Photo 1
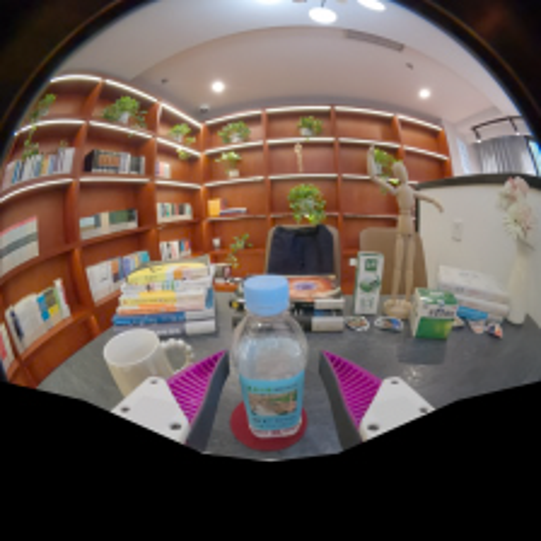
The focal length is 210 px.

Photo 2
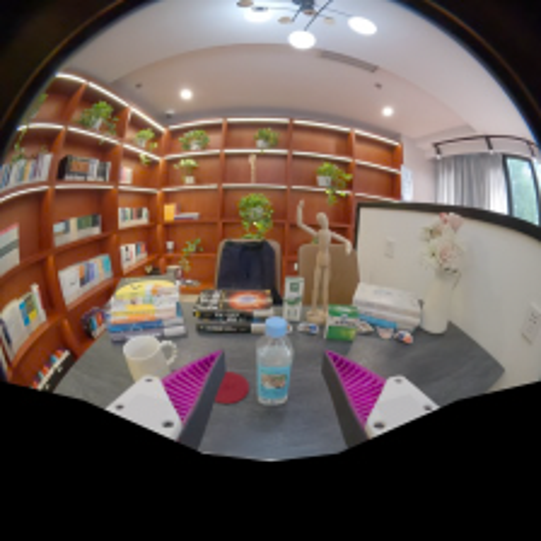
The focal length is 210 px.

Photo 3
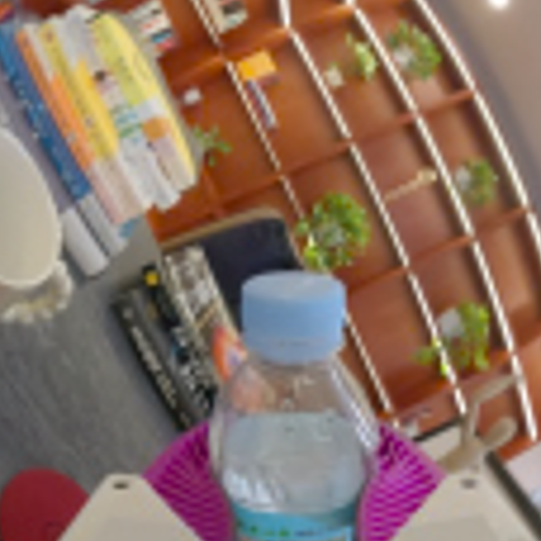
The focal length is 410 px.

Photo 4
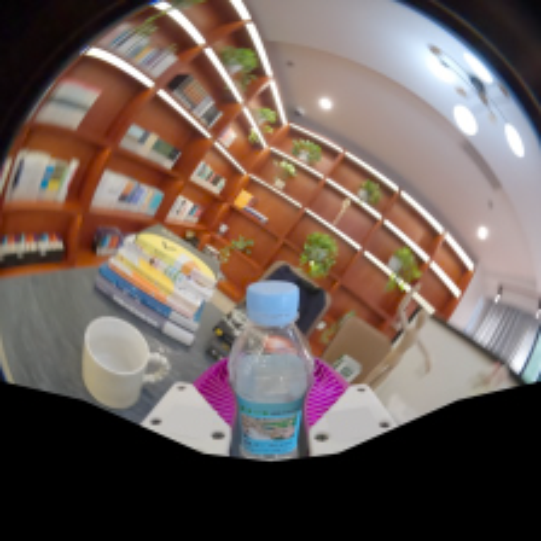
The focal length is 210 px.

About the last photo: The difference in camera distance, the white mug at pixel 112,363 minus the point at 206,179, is -173.0 cm.
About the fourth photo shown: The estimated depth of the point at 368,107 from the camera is 133.9 cm.
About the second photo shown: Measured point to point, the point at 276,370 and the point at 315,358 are 20.8 cm apart.
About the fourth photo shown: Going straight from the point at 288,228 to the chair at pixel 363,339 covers 158.5 cm.
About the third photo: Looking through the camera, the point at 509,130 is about 211.5 cm away.
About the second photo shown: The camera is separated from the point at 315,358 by 47.1 cm.
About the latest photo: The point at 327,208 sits 233.4 cm from the camera.
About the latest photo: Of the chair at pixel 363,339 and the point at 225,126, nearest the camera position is the chair at pixel 363,339.
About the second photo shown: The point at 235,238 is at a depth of 259.6 cm.
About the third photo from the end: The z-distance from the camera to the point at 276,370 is 29.8 cm.
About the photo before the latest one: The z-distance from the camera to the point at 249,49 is 220.6 cm.
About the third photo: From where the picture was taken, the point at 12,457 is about 17.6 cm away.
